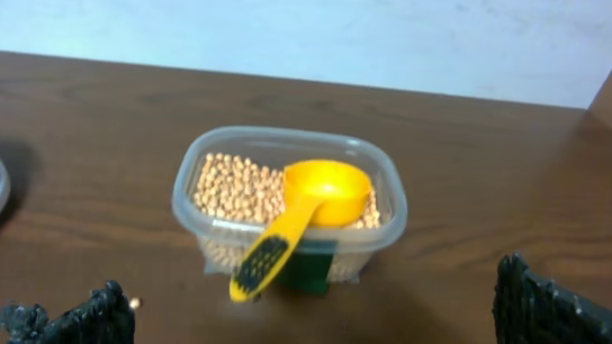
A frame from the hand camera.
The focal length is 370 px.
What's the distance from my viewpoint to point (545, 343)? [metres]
about 0.070m
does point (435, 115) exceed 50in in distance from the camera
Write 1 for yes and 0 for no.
0
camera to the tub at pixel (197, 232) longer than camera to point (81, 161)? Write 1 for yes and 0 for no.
0
